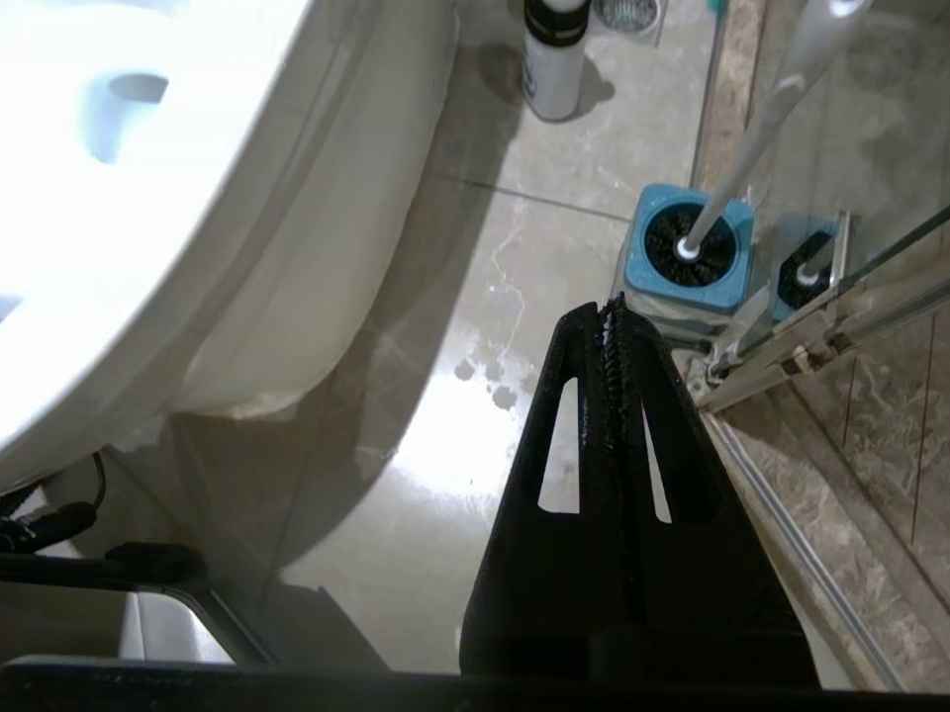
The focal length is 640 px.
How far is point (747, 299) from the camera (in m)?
0.540
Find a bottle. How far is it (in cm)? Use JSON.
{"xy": [548, 105], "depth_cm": 73.9}
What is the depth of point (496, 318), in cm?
70.9
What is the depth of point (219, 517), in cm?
66.2
